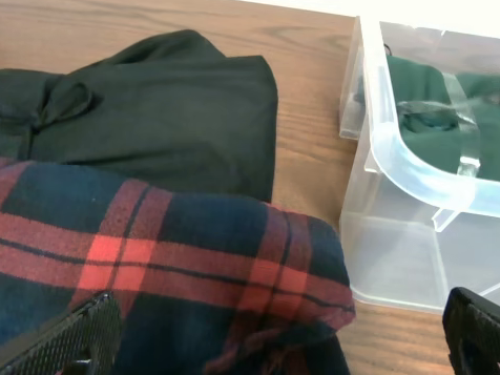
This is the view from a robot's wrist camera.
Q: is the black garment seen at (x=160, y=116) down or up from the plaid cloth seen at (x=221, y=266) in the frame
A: up
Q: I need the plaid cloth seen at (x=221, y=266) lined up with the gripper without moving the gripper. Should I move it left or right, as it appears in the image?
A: right
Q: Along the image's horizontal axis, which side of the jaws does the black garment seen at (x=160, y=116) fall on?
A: left
